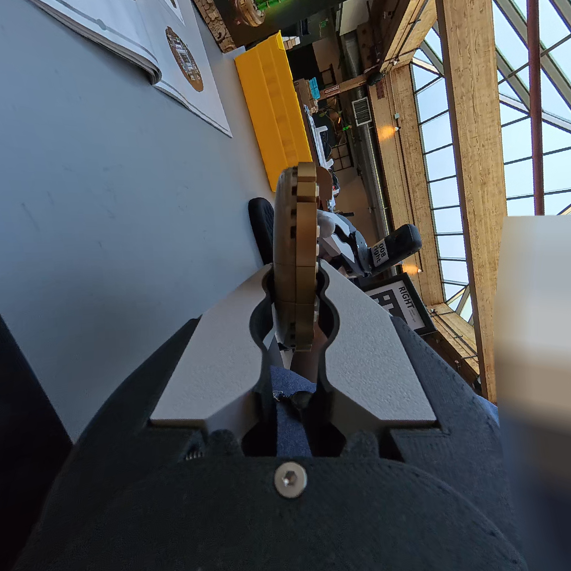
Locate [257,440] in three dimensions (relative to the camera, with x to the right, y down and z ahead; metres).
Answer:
(-0.019, 0.112, 0.197)

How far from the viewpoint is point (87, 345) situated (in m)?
0.119

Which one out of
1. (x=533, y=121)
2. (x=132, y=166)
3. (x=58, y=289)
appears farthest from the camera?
(x=533, y=121)

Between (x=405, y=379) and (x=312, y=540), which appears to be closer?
(x=312, y=540)

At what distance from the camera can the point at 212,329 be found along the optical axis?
3.60 inches

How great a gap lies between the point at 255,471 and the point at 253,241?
35.8cm

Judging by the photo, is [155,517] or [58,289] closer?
[155,517]

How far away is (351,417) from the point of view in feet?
0.217

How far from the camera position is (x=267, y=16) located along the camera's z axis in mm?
430

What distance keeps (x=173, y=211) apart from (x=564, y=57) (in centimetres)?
733.0

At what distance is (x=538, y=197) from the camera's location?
12.855ft

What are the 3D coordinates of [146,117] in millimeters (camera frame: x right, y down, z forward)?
(-99, -120, 204)

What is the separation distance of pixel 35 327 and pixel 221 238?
193mm

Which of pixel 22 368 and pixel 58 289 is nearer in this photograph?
pixel 22 368

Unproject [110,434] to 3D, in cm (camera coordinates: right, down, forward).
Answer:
(-3.9, 3.3, 6.3)

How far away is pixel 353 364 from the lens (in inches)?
2.99

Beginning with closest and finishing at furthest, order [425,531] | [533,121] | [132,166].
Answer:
[425,531] → [132,166] → [533,121]

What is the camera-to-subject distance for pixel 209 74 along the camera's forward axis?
37.3 centimetres

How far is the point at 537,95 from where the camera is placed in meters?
3.550

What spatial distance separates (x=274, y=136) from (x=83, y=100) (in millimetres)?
496

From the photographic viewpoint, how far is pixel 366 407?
0.065m

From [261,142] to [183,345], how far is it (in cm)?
60.6

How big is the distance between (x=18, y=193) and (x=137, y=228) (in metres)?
0.059
